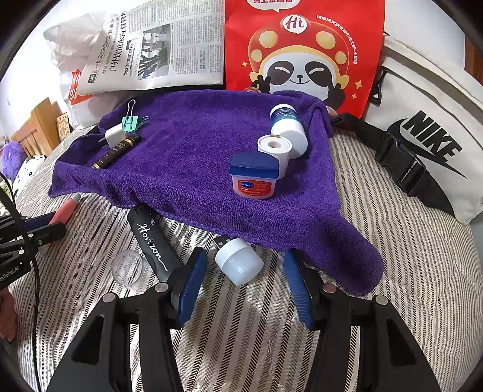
The scene depth at the blue-lidded jar at pixel [253, 178] is 13.2 centimeters.
The distance from the camera to the small white USB night light at pixel [240, 261] is 10.4 centimeters.
Relative to the camera, the spot at pixel [290, 140] sits at a depth of 16.6 centimeters.
The white cap at pixel [274, 148] and the spot at pixel [201, 256] differ in depth, and the closer of them is the spot at pixel [201, 256].
